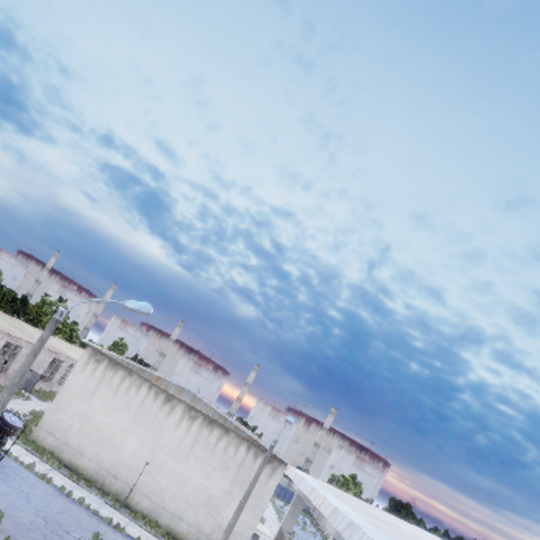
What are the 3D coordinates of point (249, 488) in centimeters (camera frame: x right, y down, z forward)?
(-132, 1238, 2765)

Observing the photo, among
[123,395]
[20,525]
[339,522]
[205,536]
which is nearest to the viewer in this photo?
[339,522]

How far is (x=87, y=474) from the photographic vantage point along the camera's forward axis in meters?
32.2

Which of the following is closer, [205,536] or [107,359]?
[205,536]

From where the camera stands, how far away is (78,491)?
29218 mm

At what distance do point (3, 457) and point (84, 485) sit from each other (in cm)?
752

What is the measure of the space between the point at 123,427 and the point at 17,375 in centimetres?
2150

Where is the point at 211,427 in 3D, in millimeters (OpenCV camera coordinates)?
(-4275, 11030, 33704)

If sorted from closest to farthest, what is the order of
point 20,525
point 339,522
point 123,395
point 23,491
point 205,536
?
point 339,522
point 20,525
point 23,491
point 205,536
point 123,395

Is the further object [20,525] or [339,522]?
[20,525]

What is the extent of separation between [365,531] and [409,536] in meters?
4.47

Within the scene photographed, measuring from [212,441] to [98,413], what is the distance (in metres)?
8.33

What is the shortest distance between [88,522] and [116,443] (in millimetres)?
7680

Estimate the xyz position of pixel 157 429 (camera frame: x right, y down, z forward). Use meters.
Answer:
(-8.04, 11.21, 33.41)

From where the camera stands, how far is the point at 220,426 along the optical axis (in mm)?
33799

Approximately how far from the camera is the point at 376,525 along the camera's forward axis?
32.0 feet

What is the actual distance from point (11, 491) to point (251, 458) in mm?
15581

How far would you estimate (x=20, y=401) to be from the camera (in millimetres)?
43536

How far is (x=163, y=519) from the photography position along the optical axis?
31.7 metres

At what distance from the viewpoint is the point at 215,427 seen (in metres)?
33.7

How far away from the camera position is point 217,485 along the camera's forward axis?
32.7 m

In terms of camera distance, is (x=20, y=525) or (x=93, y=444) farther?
(x=93, y=444)

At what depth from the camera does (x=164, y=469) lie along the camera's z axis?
32.7 meters
